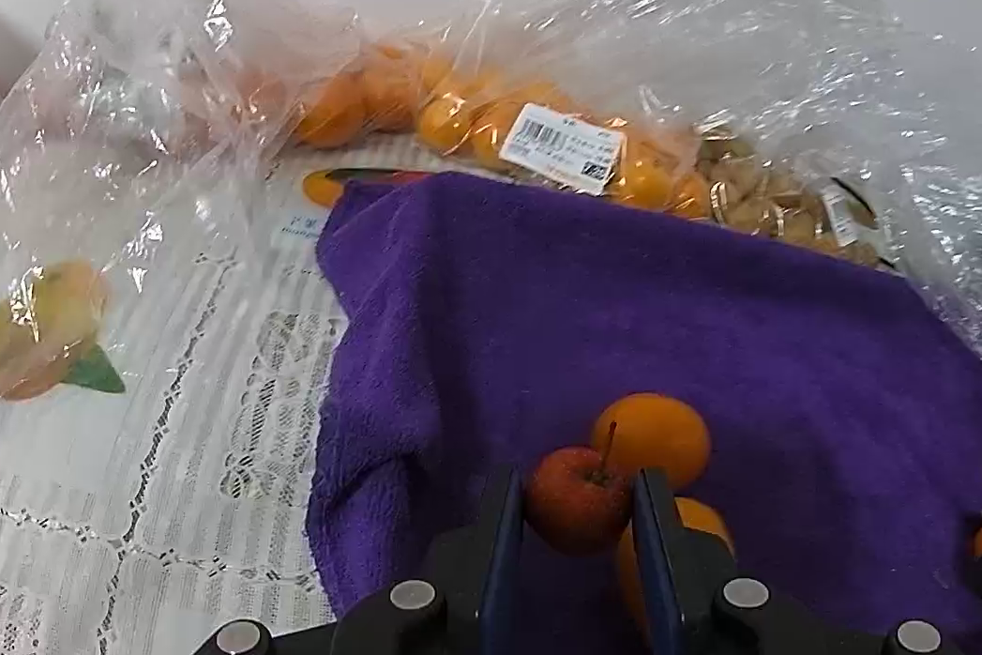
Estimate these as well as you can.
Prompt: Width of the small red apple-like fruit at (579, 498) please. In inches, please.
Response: 0.9 in.

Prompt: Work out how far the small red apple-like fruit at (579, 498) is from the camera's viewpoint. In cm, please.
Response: 11.3 cm.

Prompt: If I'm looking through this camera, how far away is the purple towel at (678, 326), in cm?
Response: 24.4 cm.

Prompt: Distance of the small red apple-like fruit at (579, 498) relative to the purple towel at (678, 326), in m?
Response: 0.142 m.

